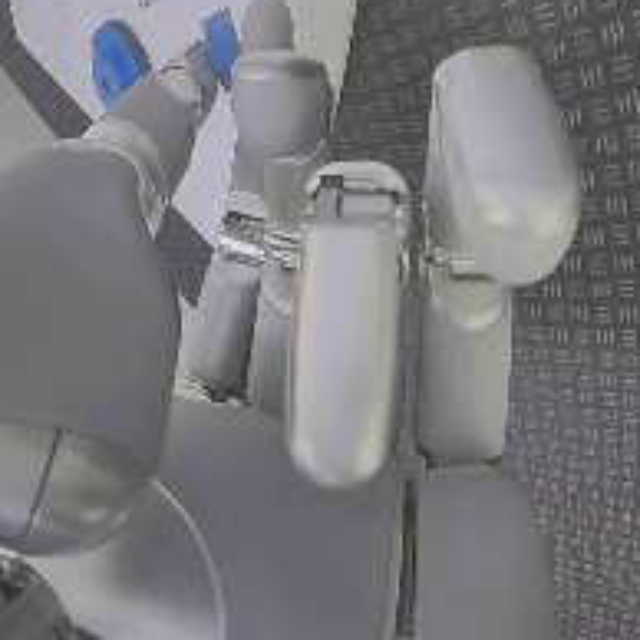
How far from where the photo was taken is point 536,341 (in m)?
0.180

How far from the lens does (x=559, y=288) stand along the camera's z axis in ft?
0.529

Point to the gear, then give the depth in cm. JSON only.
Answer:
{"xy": [117, 61], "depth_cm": 22.4}

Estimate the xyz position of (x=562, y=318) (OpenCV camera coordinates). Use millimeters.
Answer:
(91, 5, 167)

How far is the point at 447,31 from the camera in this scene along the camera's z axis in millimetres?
130

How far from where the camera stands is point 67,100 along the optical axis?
13.80 inches

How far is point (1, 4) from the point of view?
0.345 meters

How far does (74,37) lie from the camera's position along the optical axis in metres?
0.274

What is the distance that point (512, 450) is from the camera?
0.222 meters

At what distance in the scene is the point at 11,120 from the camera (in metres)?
1.194
